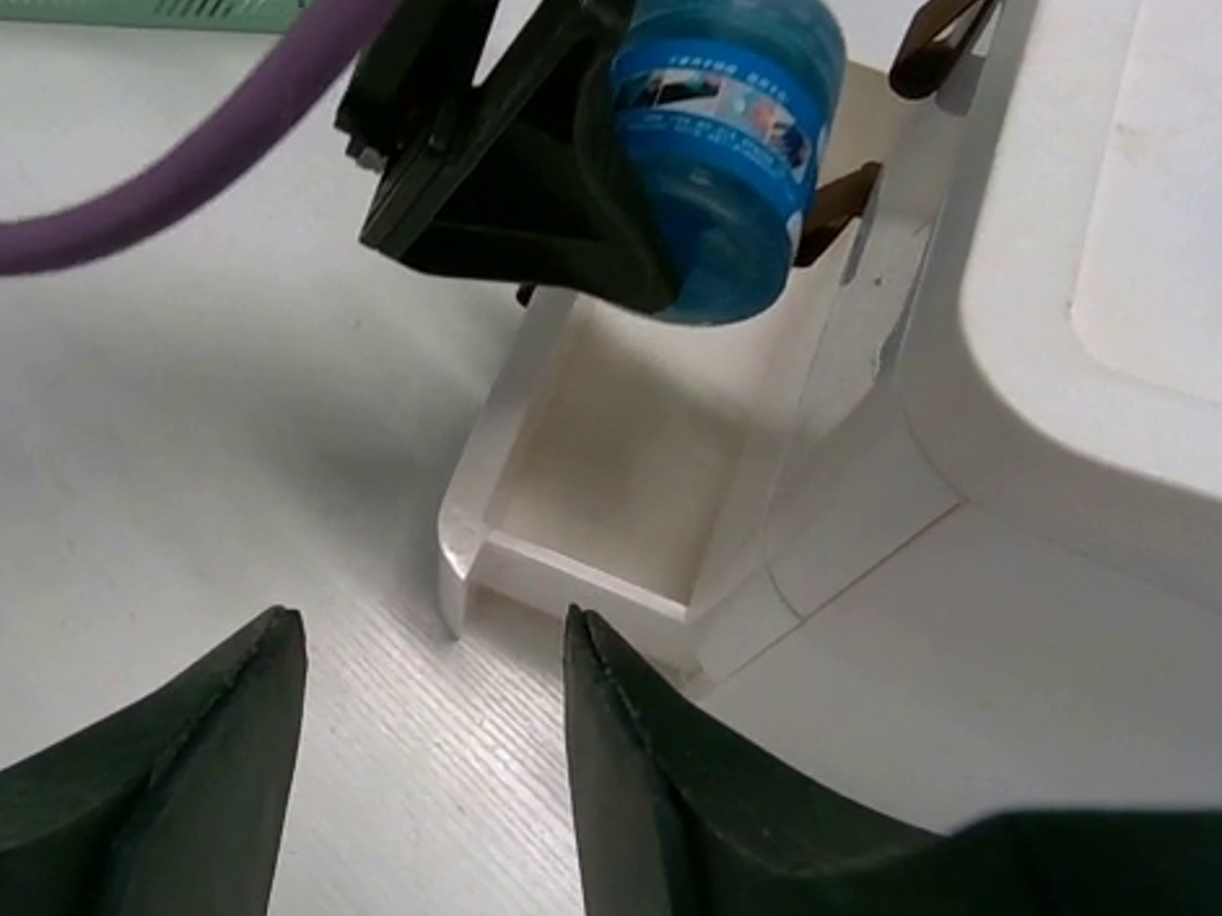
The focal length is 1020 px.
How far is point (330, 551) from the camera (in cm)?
38.9
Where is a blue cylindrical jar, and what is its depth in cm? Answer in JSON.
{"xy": [730, 58], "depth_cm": 23.2}
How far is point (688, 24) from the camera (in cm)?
23.5
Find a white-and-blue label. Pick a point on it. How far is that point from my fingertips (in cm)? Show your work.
Where the fingertips would meet: at (432, 634), depth ~ 14.9 cm
White-and-blue label: at (701, 102), depth ~ 23.2 cm
Forward = object depth - fingertip depth = 23.2 - 14.9 = 8.3 cm
Right of the fingertips ~ 5.8 cm
Down from the fingertips ~ -11.3 cm
Distance = sqrt(forward**2 + right**2 + down**2) = sqrt(8.3**2 + 5.8**2 + (-11.3)**2) = 15.2 cm
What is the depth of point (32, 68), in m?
0.466
